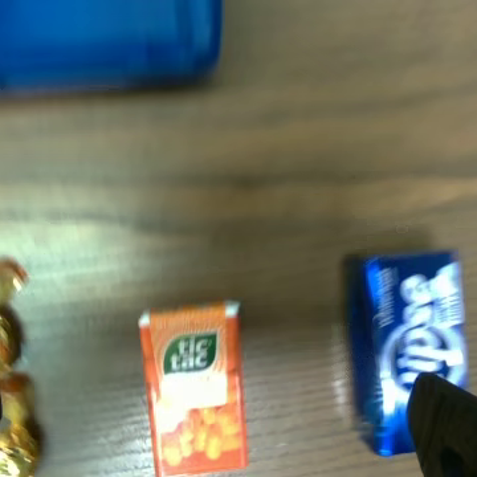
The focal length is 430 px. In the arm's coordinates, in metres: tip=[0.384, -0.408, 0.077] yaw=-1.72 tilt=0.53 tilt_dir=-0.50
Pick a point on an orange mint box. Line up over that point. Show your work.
Orange mint box: pixel (187, 335)
Spot straight below the gripper: (172, 339)
Error right in the image ~ 0.006 m
Error up in the image ~ 0.002 m
Image right, in the arm's axes = (cos(yaw), sin(yaw)) = (cos(-1.72), sin(-1.72)) = (-0.149, -0.989)
Image up, in the arm's axes = (-sin(yaw), cos(yaw)) = (0.989, -0.149)
Move = error right * image right + error up * image up = 0.006 * (-0.149, -0.989) + 0.002 * (0.989, -0.149) = (0.001, -0.006) m
Goal = tip + move = (0.384, -0.408) + (0.001, -0.006) = (0.385, -0.414) m
Length of the move = sqrt(0.001**2 + (-0.006)**2) = 0.006 m
Lined up to begin with (within 0.02 m)? 0.006 < 0.02, so yes
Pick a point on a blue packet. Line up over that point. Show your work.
Blue packet: pixel (406, 323)
Spot straight below the gripper: (172, 339)
Error right in the image ~ 0.086 m
Error up in the image ~ 0.007 m
Image right, in the arm's axes = (cos(yaw), sin(yaw)) = (cos(-1.72), sin(-1.72)) = (-0.149, -0.989)
Image up, in the arm's axes = (-sin(yaw), cos(yaw)) = (0.989, -0.149)
Move = error right * image right + error up * image up = 0.086 * (-0.149, -0.989) + 0.007 * (0.989, -0.149) = (-0.006, -0.086) m
Goal = tip + move = (0.384, -0.408) + (-0.006, -0.086) = (0.378, -0.494) m
Length of the move = sqrt((-0.006)**2 + (-0.086)**2) = 0.086 m
Lined up to begin with (within 0.02 m)? 0.086 >= 0.02, so no
